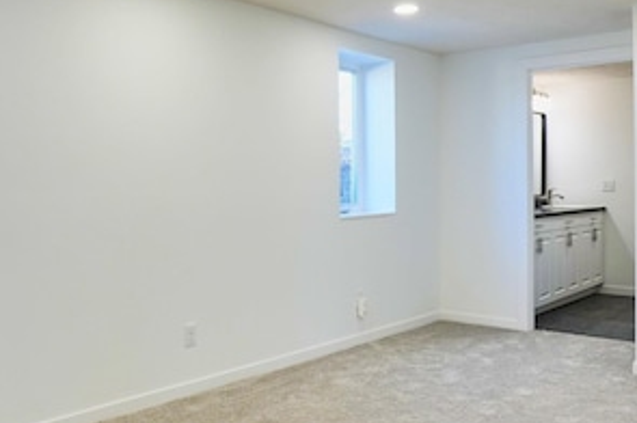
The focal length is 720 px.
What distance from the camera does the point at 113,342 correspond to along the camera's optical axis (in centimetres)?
372

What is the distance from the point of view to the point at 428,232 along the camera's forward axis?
20.6ft

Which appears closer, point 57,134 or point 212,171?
point 57,134

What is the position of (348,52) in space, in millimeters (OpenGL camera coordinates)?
(215, 1192, -5413)

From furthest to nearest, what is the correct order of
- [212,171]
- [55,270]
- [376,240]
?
[376,240] → [212,171] → [55,270]

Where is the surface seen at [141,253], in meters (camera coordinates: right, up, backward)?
(-0.96, -0.23, -3.86)

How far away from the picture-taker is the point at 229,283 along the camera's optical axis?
440 cm

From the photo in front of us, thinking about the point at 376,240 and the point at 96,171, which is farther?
the point at 376,240

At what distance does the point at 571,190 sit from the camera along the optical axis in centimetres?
852

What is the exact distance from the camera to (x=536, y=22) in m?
5.15

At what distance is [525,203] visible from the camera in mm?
5957

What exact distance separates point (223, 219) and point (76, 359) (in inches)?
48.9

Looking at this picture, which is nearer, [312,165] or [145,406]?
[145,406]

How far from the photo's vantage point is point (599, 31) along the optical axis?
18.0 ft

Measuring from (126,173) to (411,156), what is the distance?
287 cm

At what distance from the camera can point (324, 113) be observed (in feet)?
16.8

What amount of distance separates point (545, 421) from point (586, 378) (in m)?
0.98

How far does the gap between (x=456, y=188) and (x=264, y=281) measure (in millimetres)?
2375

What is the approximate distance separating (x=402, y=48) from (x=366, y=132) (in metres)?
0.74

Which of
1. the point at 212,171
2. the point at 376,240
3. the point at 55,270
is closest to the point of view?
the point at 55,270

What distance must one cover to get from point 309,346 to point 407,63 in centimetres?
246

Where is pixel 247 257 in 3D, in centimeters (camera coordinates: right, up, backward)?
(-45, -29, -452)

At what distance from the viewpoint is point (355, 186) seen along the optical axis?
582 centimetres
